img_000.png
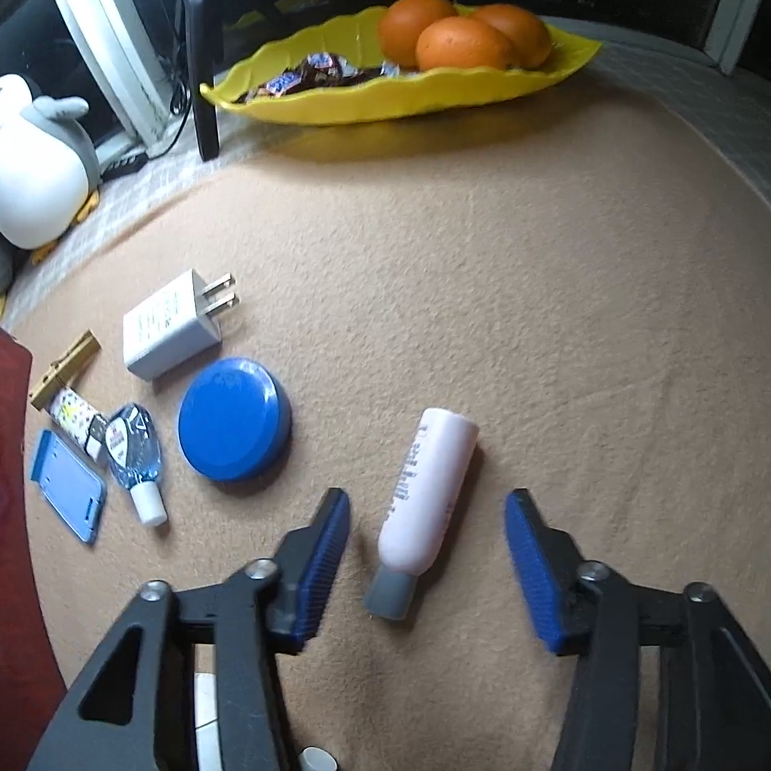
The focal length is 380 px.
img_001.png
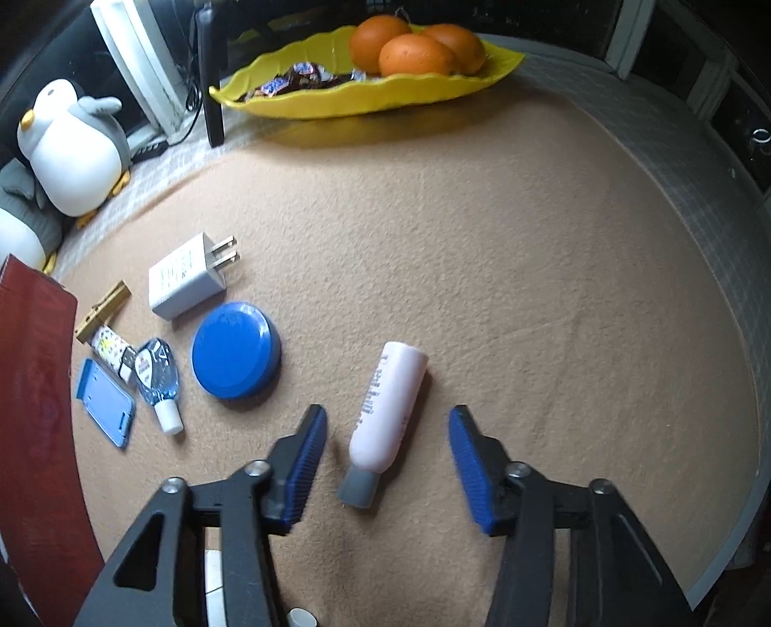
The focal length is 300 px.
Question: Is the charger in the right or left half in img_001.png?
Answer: left

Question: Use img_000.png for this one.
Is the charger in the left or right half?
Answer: left

